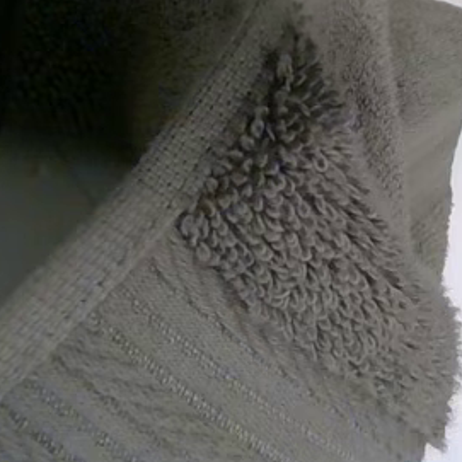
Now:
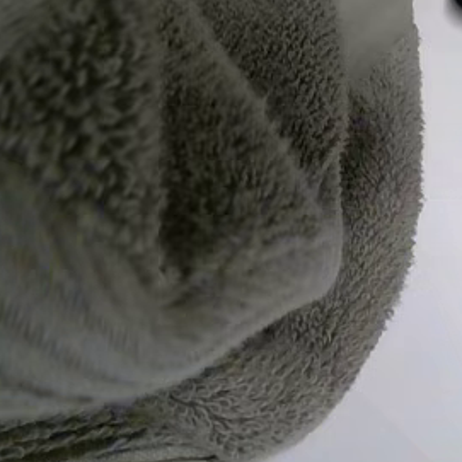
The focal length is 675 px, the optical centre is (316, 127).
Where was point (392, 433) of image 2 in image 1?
out of view
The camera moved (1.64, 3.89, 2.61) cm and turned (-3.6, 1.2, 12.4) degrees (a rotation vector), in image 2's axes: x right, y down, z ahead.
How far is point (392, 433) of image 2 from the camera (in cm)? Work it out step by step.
Match in image 1: out of view, so can't triangulate
Depth: about 17.5 cm
